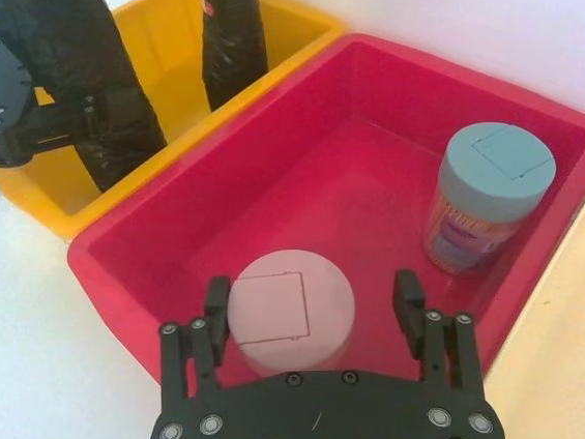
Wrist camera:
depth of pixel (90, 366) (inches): 9.3
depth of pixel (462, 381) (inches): 4.9
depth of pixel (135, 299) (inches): 7.0
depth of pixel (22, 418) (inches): 8.9
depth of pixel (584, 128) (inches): 8.5
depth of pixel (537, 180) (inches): 7.0
